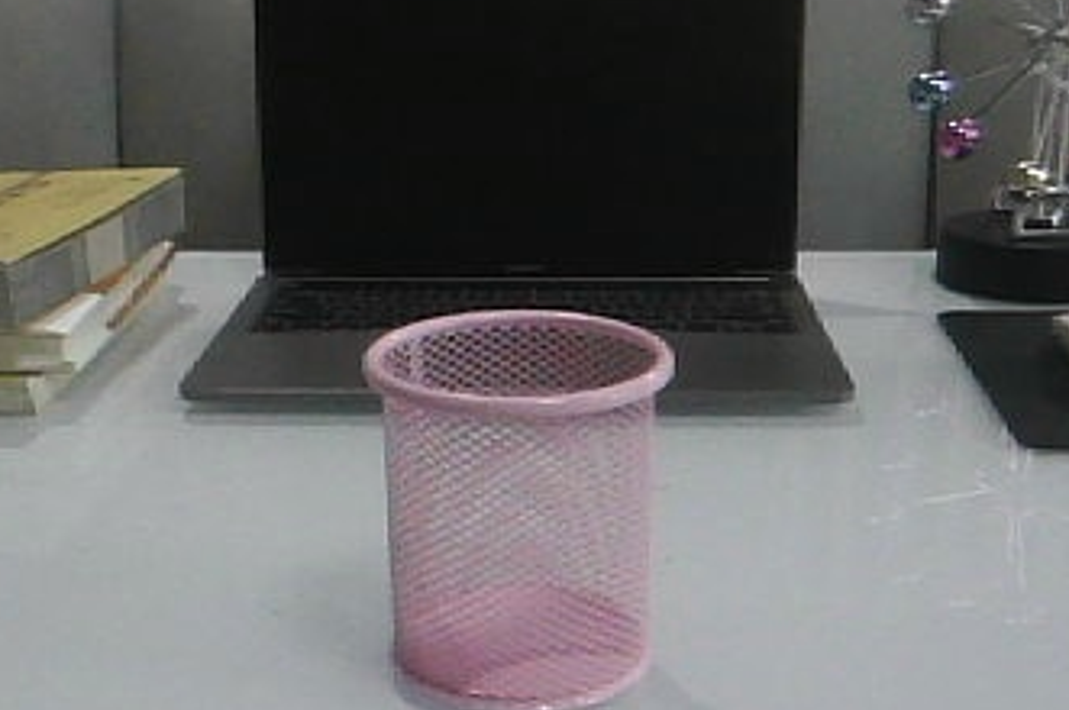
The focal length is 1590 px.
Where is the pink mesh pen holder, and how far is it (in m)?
(524, 443), 0.429 m
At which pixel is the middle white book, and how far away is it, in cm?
(46, 337), 70.9 cm
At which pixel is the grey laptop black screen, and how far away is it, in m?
(579, 101), 0.874 m
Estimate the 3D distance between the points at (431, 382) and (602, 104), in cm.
43.3
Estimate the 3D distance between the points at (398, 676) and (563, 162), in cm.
48.0
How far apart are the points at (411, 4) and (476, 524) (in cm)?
52.4
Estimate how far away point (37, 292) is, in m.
0.709
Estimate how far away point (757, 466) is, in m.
0.655
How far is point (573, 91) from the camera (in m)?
0.874
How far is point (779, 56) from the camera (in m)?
0.864
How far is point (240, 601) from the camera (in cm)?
53.9
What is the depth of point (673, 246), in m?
0.888
